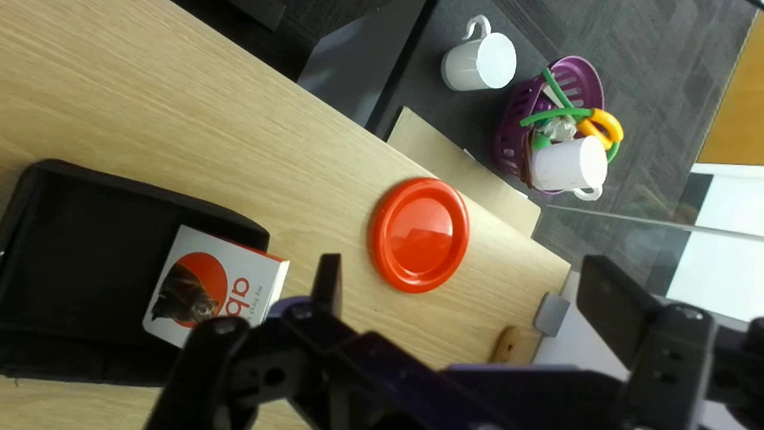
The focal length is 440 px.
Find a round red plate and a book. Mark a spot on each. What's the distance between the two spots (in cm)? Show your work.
Round red plate: pixel (420, 227), depth: about 51.1 cm
Book: pixel (221, 278), depth: about 34.6 cm
Gap in the image plane: about 17.5 cm
Depth gap = 51.1 - 34.6 = 16.5 cm
Distance = sqrt(gap in the image plane^2 + depth gap^2) = sqrt(17.5^2 + 16.5^2) = 24.1 cm
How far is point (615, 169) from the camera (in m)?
2.11
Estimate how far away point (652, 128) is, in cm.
220.8
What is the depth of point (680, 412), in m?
0.07
